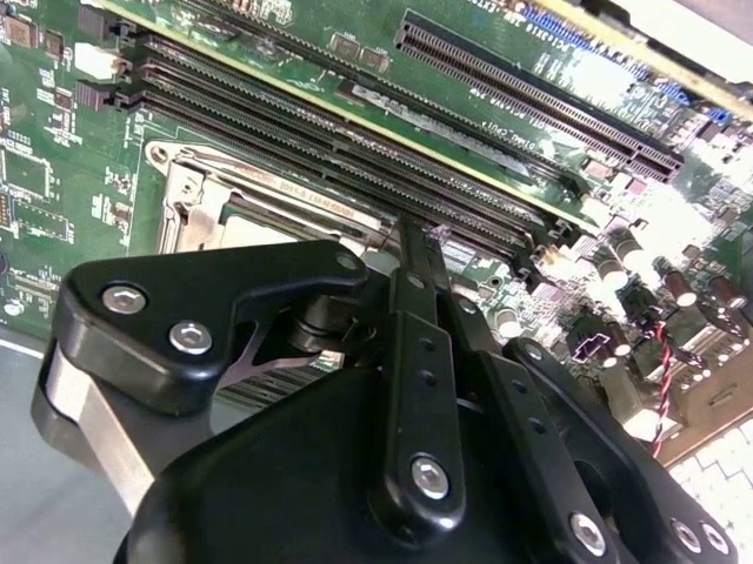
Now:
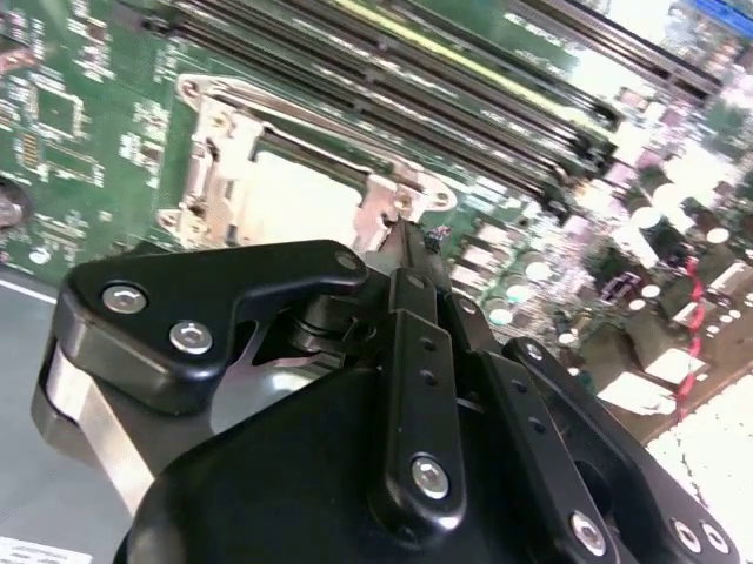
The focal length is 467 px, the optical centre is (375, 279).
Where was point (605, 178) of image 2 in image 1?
[573, 246]
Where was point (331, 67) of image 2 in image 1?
[297, 138]
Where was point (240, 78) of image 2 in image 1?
[208, 145]
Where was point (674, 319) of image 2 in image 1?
[647, 377]
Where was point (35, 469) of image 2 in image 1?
[0, 536]
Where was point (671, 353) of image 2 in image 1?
[643, 414]
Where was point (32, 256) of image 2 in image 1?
[6, 308]
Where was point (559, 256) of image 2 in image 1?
[532, 313]
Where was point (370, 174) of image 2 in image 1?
[339, 237]
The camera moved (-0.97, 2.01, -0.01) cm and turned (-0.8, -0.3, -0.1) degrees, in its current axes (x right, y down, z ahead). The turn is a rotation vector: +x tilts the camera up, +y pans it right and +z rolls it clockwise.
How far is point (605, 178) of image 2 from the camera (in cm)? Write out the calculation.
In image 1: (573, 246)
Lens distortion: small
With the camera's turn undone = (573, 246) rotated by (0.8, 0.3, 0.1) degrees = (576, 240)
Shift in y = 240 − 178 = 62 px
Pixels from centre = 240 − 279 = -39 px
Depth = (focal length × move down − pixels from centre × move ahead) ÷ shift = (467 × 2.01 − (-39) × (-0.01)) ÷ 62 = (938.67 − 0.39) ÷ 62 = 938.28 ÷ 62 = 15.1 cm
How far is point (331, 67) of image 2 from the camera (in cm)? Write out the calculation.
In image 1: (297, 138)
Lens distortion: small
With the camera's turn undone = (297, 138) rotated by (0.8, 0.3, 0.1) degrees = (299, 131)
Shift in y = 131 − 67 = 64 px
Pixels from centre = 131 − 279 = -148 px
Depth = (focal length × move down − pixels from centre × move ahead) ÷ shift = (467 × 2.01 − (-148) × (-0.01)) ÷ 64 = (938.67 − 1.48) ÷ 64 = 937.19 ÷ 64 = 14.6 cm
